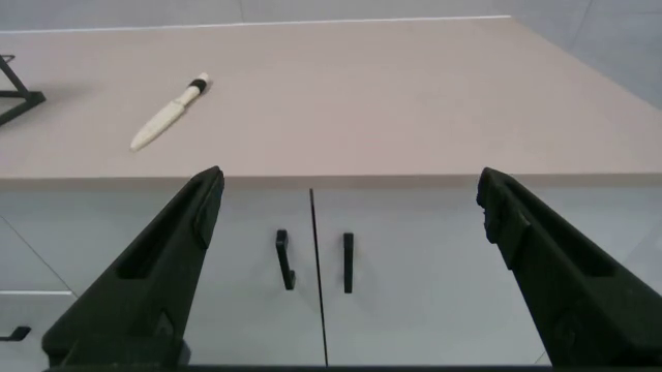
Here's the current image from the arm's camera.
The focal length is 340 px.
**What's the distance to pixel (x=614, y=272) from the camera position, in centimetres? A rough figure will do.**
Pixel (x=614, y=272) is at a depth of 8 centimetres.

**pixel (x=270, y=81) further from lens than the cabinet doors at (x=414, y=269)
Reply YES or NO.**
YES

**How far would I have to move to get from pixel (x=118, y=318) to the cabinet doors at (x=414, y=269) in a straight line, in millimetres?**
Pixel (x=118, y=318) and the cabinet doors at (x=414, y=269) sit about 394 millimetres from each other.

